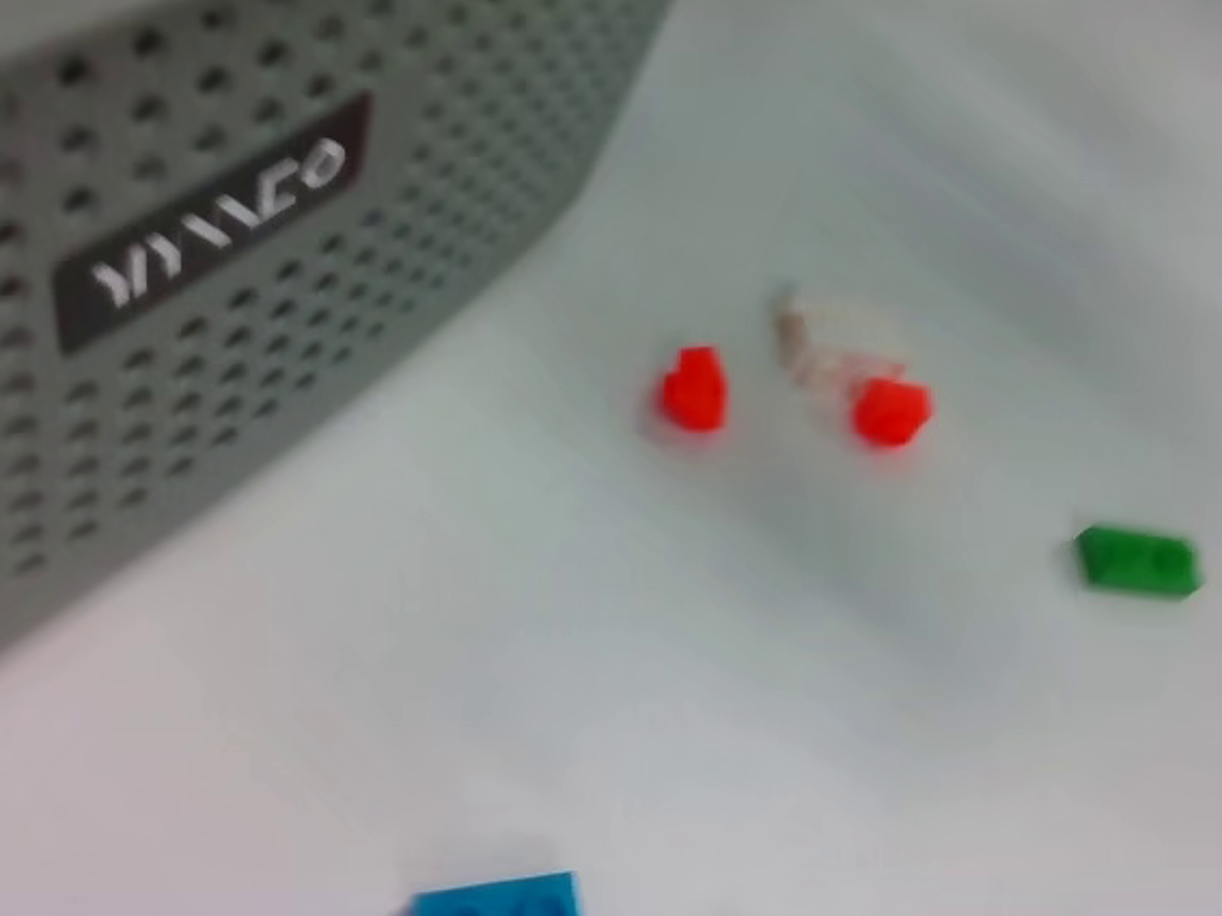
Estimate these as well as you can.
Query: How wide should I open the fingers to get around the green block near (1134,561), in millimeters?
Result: Approx. 17 millimeters
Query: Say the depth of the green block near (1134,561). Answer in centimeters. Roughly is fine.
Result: Approx. 35 centimeters
